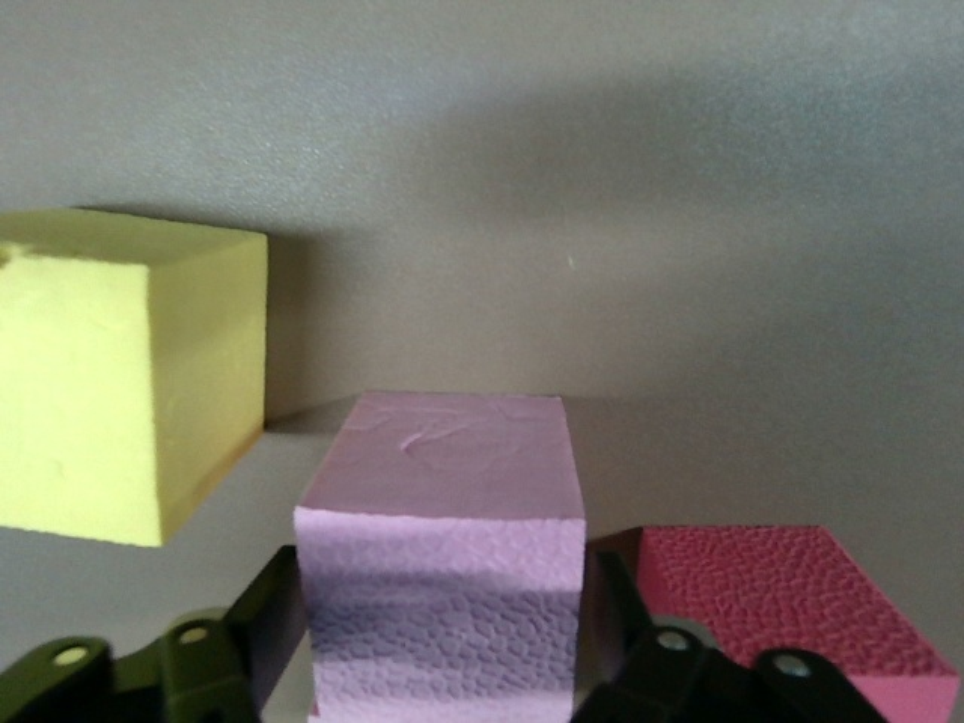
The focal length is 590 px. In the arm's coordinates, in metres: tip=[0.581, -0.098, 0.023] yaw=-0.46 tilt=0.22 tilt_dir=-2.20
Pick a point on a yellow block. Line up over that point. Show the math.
Yellow block: pixel (121, 377)
Spot straight below the gripper: (450, 588)
Gap right in the image ≈ -0.060 m
Gap up in the image ≈ 0.073 m
Image right, in the arm's axes = (cos(yaw), sin(yaw)) = (cos(-0.46), sin(-0.46)) = (0.896, -0.444)
Image up, in the arm's axes = (-sin(yaw), cos(yaw)) = (0.444, 0.896)
Move = gap right * image right + gap up * image up = -0.060 * (0.896, -0.444) + 0.073 * (0.444, 0.896) = (-0.021, 0.092) m
New position = tip + move = (0.581, -0.098) + (-0.021, 0.092) = (0.560, -0.006) m
Length of the move = sqrt((-0.021)^2 + 0.092^2) = 0.094 m
Lined up before moving (within 0.02 m)? 0.094 >= 0.02, so no
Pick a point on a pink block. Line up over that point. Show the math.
Pink block: pixel (440, 603)
Spot straight below the gripper: (450, 588)
Gap right in the image ≈ 0.001 m
Gap up in the image ≈ 0.024 m (measured parallel to the ground, though from here the point appears below the landing spot)
Image right, in the arm's axes = (cos(yaw), sin(yaw)) = (cos(-0.46), sin(-0.46)) = (0.896, -0.444)
Image up, in the arm's axes = (-sin(yaw), cos(yaw)) = (0.444, 0.896)
Move = gap right * image right + gap up * image up = 0.001 * (0.896, -0.444) + 0.024 * (0.444, 0.896) = (0.012, 0.021) m
New position = tip + move = (0.581, -0.098) + (0.012, 0.021) = (0.593, -0.077) m
Length of the move = sqrt(0.012^2 + 0.021^2) = 0.024 m
Lined up before moving (within 0.02 m)? 0.024 >= 0.02, so no
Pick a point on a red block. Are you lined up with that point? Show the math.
Red block: pixel (784, 603)
Spot straight below the gripper: (450, 588)
Gap right in the image ≈ 0.090 m
Gap up in the image ≈ -0.001 m
Image right, in the arm's axes = (cos(yaw), sin(yaw)) = (cos(-0.46), sin(-0.46)) = (0.896, -0.444)
Image up, in the arm's axes = (-sin(yaw), cos(yaw)) = (0.444, 0.896)
Move = gap right * image right + gap up * image up = 0.090 * (0.896, -0.444) + (-0.001) * (0.444, 0.896) = (0.080, -0.041) m
New position = tip + move = (0.581, -0.098) + (0.080, -0.041) = (0.661, -0.139) m
Length of the move = sqrt(0.080^2 + (-0.041)^2) = 0.090 m
Lined up (within 0.02 m)? 0.090 >= 0.02, so no
